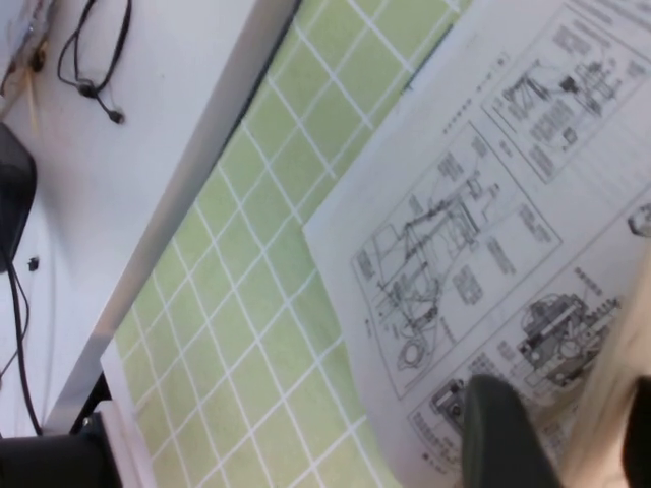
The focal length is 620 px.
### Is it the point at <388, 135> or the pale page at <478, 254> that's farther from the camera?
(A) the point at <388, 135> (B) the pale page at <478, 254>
A

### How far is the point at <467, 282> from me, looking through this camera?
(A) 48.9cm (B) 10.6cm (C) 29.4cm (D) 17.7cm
C

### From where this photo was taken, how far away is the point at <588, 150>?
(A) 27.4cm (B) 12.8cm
A

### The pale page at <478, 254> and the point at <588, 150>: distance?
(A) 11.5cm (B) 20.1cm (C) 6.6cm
C

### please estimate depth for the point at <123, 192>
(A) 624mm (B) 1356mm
A

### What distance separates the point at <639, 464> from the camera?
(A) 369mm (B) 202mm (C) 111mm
C

